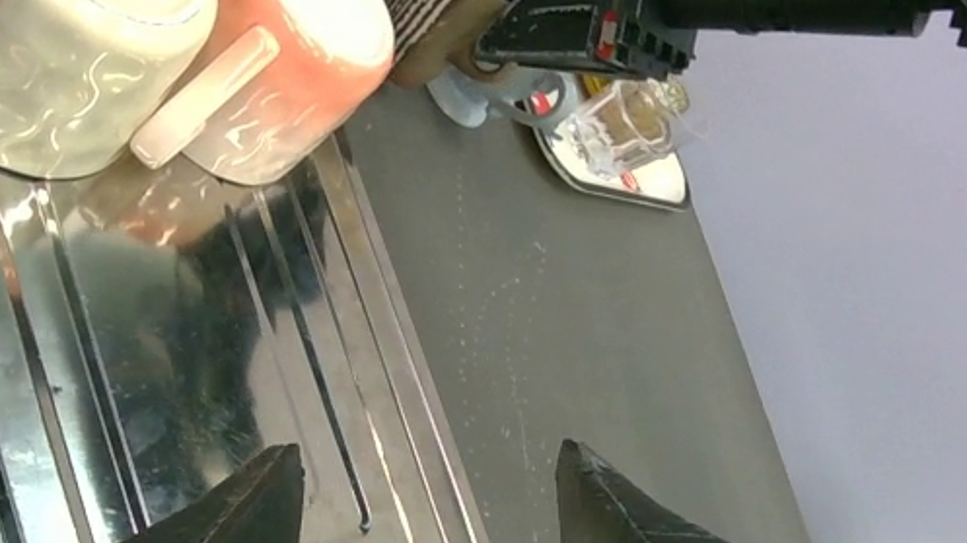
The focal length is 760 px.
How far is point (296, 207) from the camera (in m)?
0.393
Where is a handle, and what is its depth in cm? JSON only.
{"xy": [181, 119], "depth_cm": 29.9}
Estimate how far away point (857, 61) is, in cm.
75.3
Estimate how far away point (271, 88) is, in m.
0.316
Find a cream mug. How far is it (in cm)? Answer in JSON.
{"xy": [55, 14], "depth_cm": 23.1}
